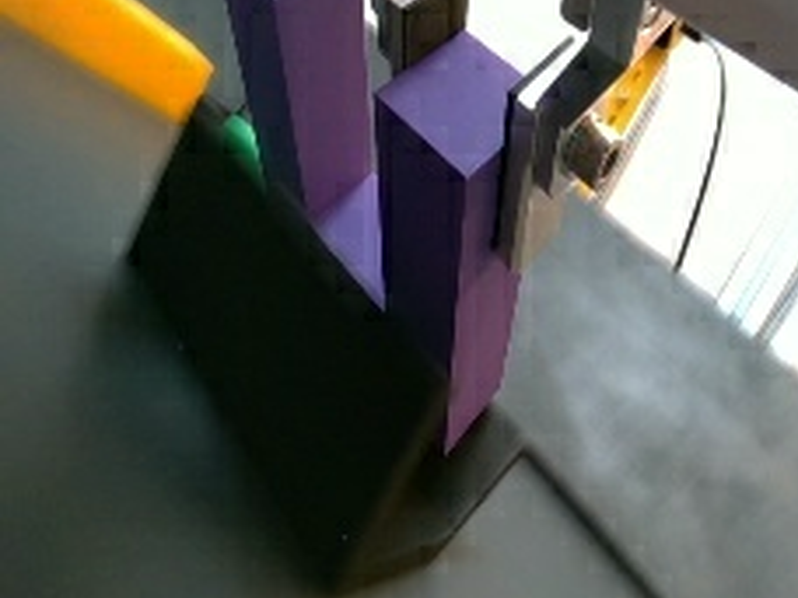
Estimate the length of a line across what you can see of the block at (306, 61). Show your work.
Physical size ~ 3.9 cm
Opposite edges: (242, 76), (365, 49)
Size in pixels = sqrt((365 - 242)**2 + (76 - 49)**2) = 126 px
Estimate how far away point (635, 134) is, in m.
0.55
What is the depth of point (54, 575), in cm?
9.1
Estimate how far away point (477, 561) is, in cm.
20.1
